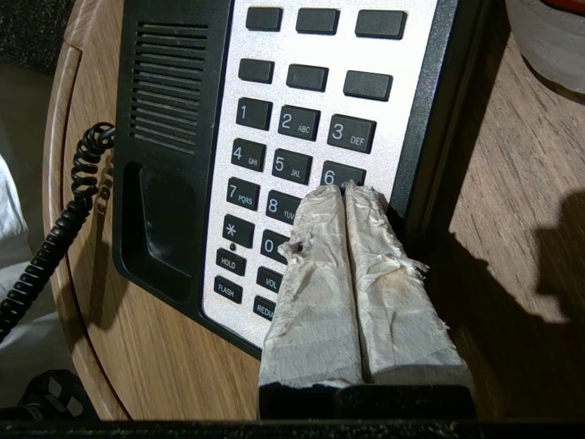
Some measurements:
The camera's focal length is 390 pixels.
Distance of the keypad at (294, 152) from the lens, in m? Maybe 0.131 m.
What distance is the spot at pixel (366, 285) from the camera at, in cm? The camera is 8.7 cm from the spot at pixel (366, 285).
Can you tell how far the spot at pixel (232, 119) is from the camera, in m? Maybe 0.144 m.
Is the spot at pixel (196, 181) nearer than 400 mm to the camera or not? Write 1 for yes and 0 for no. 1
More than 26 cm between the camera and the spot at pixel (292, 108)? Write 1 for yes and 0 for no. 0
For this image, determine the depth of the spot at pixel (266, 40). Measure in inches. It's about 5.2 in away.
